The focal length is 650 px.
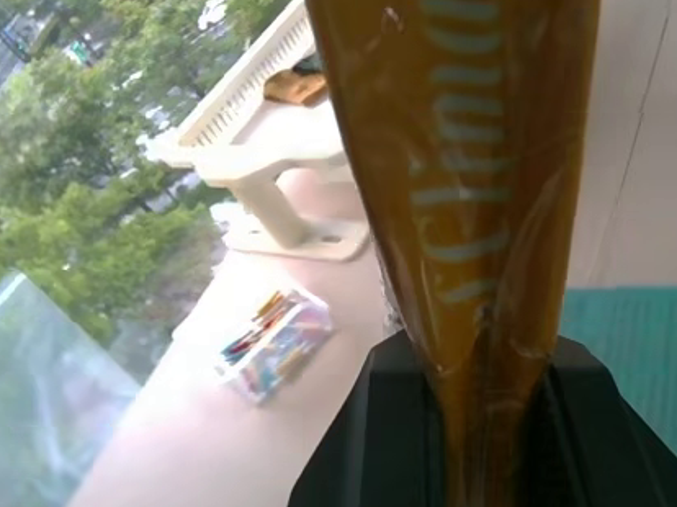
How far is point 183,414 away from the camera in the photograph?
0.533m

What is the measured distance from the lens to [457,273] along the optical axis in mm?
61

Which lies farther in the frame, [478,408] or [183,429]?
[183,429]

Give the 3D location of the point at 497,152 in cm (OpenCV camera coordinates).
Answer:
(1.4, -0.9, 5.7)

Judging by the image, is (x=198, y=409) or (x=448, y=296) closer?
(x=448, y=296)

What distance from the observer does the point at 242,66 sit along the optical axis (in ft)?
2.258

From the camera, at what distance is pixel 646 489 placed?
57 mm

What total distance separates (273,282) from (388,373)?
529mm

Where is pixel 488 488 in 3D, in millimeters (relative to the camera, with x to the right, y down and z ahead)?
(17, 28, 73)

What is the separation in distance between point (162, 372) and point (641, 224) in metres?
0.417

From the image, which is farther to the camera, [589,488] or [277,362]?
[277,362]

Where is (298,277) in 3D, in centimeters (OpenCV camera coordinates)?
(-3.5, 2.2, 58.6)

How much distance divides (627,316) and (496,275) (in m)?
0.325

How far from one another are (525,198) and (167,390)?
0.548 metres

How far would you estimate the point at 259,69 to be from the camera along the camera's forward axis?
694mm

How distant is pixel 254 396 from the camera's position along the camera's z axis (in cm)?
50.4

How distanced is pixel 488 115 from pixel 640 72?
54.9cm

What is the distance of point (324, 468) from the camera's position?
6.2 centimetres

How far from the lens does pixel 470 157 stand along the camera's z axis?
57mm

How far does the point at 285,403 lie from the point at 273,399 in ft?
0.042

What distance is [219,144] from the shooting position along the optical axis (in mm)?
656
